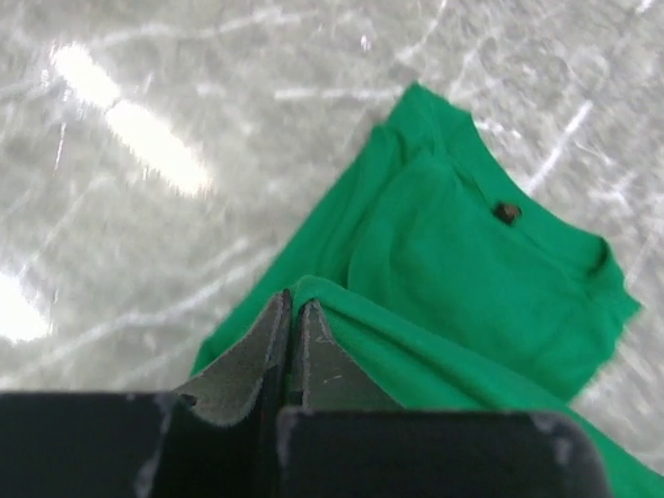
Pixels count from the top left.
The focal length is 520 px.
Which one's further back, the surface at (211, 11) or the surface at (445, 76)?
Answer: The surface at (445, 76).
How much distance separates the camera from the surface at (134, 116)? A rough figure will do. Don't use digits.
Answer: Two hundred seventy-two millimetres.
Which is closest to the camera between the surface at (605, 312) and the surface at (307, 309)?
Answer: The surface at (307, 309).
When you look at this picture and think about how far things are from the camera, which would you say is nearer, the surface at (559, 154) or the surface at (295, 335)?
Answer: The surface at (295, 335).
